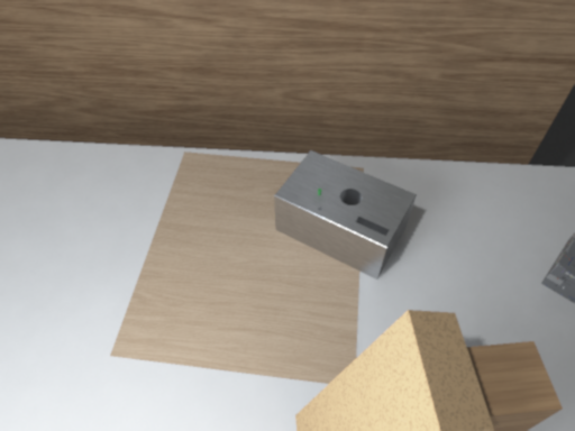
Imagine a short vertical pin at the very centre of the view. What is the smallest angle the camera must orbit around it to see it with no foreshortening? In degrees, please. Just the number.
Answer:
53
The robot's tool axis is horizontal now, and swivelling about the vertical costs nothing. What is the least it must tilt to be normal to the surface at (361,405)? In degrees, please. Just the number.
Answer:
18
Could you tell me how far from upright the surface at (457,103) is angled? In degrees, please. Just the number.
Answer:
0
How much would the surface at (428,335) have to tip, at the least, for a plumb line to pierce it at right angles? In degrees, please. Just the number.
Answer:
18
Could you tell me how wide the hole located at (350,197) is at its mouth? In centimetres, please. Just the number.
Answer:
2.9
